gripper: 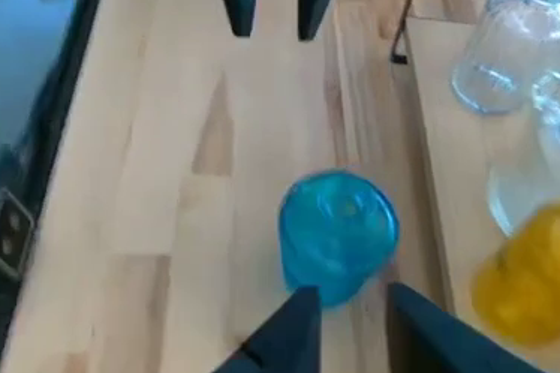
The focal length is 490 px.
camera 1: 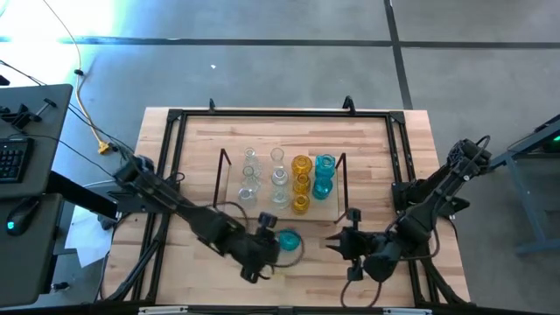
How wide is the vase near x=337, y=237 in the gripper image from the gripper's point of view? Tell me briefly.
Best guess: 0.070 m.
